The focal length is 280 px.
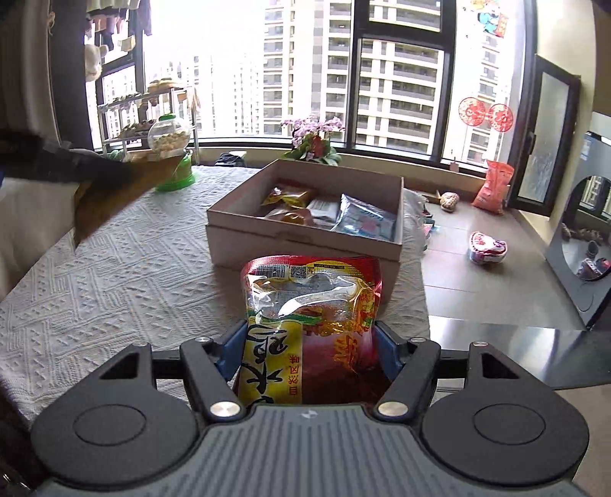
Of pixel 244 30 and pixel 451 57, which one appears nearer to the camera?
pixel 451 57

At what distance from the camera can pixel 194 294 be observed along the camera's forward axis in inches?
10.77

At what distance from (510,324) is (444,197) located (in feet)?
3.584

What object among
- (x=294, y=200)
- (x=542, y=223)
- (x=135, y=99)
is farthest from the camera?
(x=135, y=99)

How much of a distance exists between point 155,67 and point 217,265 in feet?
9.068

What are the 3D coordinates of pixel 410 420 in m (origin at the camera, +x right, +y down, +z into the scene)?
(0.023, 0.036, 0.053)

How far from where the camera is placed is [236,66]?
6.297ft

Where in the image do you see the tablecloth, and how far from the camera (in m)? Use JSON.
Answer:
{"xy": [114, 275], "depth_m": 0.289}

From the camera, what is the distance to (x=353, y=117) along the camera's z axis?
6.318 feet

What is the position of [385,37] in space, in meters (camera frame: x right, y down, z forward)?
(0.539, -1.551, 1.502)

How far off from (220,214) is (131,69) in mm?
2922

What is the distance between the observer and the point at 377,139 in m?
2.035

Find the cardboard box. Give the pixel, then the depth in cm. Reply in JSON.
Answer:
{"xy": [305, 244], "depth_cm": 26.2}

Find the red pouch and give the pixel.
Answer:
(310, 325)

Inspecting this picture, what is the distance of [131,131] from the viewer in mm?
1954

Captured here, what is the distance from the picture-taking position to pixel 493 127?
5.542 ft

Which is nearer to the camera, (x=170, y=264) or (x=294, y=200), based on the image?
(x=170, y=264)

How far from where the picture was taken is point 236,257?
29.5 cm

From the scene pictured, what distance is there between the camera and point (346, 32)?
1.601 metres

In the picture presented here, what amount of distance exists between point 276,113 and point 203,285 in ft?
7.230
